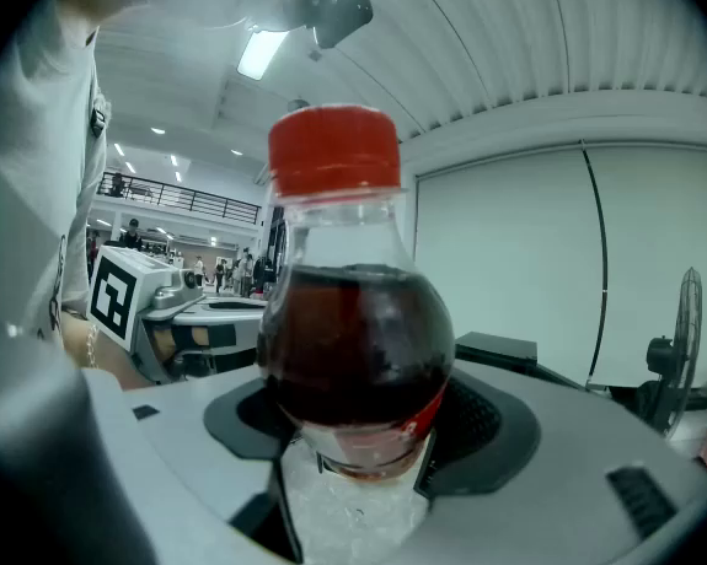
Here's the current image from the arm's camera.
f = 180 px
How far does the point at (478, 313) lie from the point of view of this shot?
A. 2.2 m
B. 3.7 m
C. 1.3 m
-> C
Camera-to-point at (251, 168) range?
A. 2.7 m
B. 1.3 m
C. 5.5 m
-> C
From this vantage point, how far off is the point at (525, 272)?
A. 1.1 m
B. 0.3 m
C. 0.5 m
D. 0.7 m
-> A
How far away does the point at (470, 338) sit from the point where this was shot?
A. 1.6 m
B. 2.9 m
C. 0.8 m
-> C
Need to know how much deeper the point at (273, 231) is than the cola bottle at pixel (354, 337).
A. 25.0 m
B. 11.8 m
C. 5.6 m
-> C
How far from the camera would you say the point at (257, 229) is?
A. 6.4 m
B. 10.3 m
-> A
